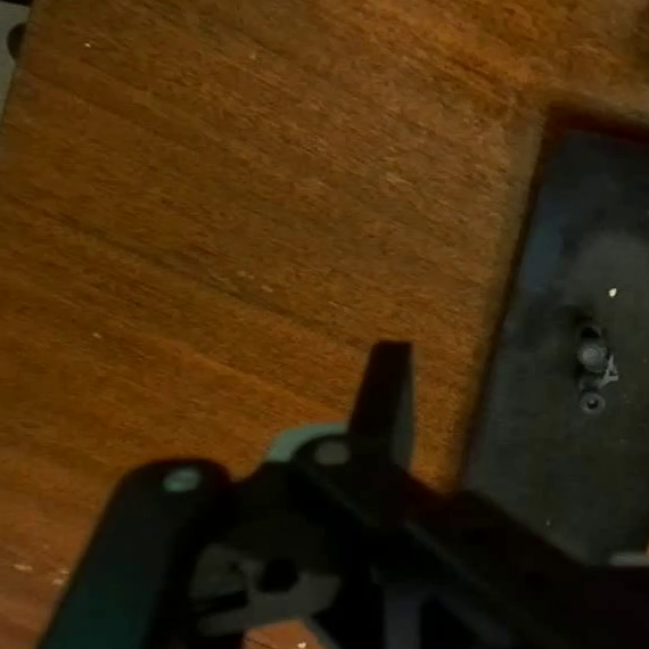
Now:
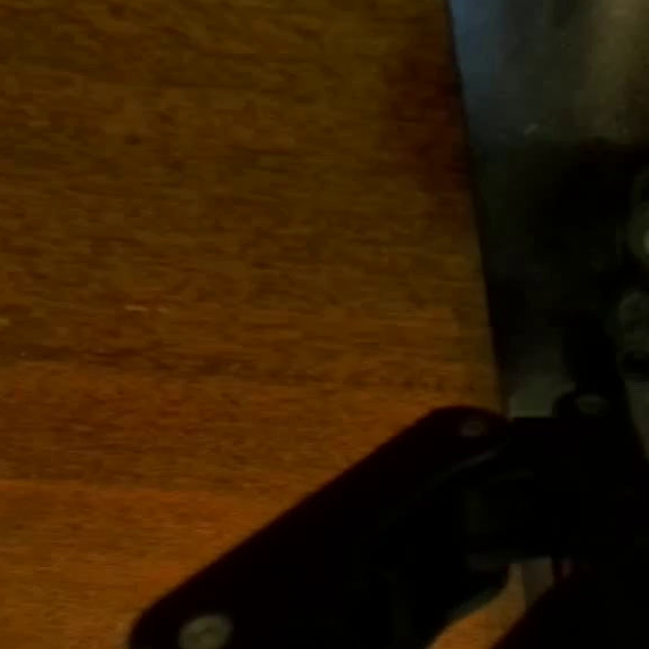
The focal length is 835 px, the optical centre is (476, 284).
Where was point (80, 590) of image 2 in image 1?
[222, 436]
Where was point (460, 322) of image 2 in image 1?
[473, 358]
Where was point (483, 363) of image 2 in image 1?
[475, 380]
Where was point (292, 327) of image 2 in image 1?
[398, 335]
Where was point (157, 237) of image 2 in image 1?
[360, 277]
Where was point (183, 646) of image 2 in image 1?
on the gripper
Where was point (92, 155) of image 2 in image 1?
[351, 235]
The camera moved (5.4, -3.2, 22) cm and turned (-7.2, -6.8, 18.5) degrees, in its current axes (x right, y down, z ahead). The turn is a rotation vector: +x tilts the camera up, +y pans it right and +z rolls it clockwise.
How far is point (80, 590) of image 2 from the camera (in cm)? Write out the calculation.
Same point in image 1: (222, 436)
Lens distortion: small
Corrected for the turn = (222, 436) rotated by (7.2, 6.8, -18.5) degrees = (371, 382)
Shift in x = 371 - 80 = 291 px
Pixels from centre = 371 - 476 = -105 px
Depth = (focal length * move right - pixels from centre * move ahead) / shift = (835 * 5.4 - (-105) * 22) / 291 = (4509 - (-2310)) / 291 = 6819 / 291 = 23.4 cm
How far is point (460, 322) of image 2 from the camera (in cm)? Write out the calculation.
Same point in image 1: (473, 358)
Lens distortion: small
Corrected for the turn = (473, 358) rotated by (7.2, 6.8, -18.5) degrees = (578, 236)
Shift in x = 578 - 460 = 118 px
Pixels from centre = 578 - 476 = 102 px
Depth = (focal length * move right - pixels from centre * move ahead) / shift = (835 * 5.4 - 102 * 22) / 118 = (4509 - 2244) / 118 = 2265 / 118 = 19.2 cm
